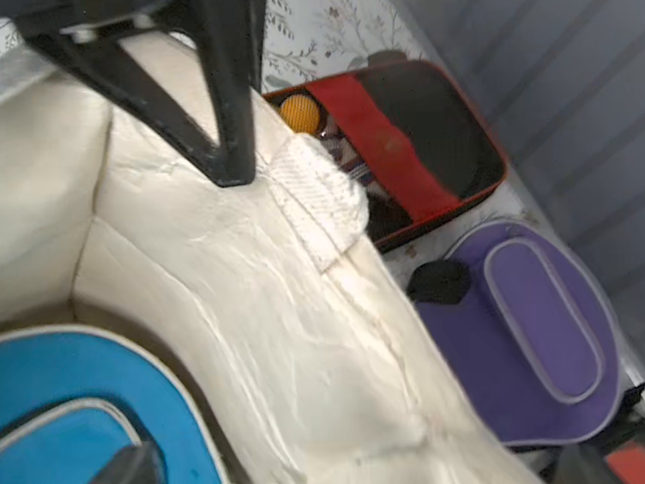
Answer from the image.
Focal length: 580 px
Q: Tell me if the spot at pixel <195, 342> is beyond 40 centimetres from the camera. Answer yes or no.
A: No
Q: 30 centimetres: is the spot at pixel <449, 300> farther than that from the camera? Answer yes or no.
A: Yes
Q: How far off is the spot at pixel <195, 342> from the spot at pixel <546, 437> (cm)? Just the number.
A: 34.9
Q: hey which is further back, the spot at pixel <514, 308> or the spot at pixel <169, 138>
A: spot at pixel <514, 308>
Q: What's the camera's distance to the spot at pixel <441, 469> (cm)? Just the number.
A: 19.6
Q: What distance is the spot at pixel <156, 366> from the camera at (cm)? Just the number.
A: 29.5
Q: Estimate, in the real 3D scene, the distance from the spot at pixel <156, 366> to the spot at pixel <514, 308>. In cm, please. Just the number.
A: 35.9
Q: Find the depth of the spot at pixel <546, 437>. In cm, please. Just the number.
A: 50.3
